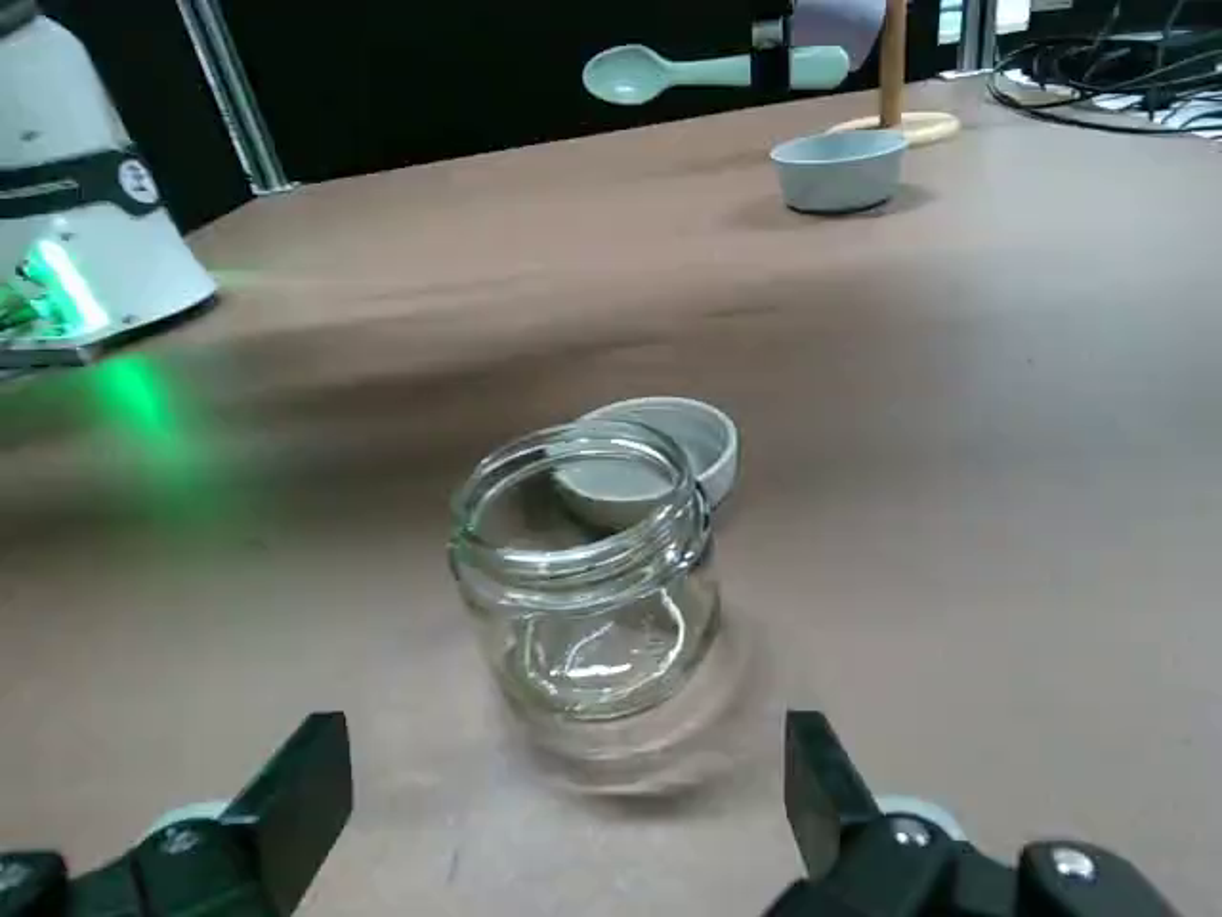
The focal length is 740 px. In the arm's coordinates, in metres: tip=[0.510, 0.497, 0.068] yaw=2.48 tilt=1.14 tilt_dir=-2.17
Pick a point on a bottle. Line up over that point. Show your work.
Bottle: at (583, 583)
Going straight down, the gripper lands at: (619, 883)
Gap right in the image ~ -0.002 m
Gap up in the image ~ 0.063 m
Image right, in the arm's axes = (cos(yaw), sin(yaw)) = (cos(2.48), sin(2.48)) = (-0.789, 0.614)
Image up, in the arm's axes = (-sin(yaw), cos(yaw)) = (-0.614, -0.789)
Move = gap right * image right + gap up * image up = -0.002 * (-0.789, 0.614) + 0.063 * (-0.614, -0.789) = (-0.037, -0.051) m
Target = tip + move = (0.510, 0.497) + (-0.037, -0.051) = (0.473, 0.446) m
Length of the move = sqrt((-0.037)**2 + (-0.051)**2) = 0.063 m
Lined up already (within 0.02 m)? 0.063 >= 0.02, so no
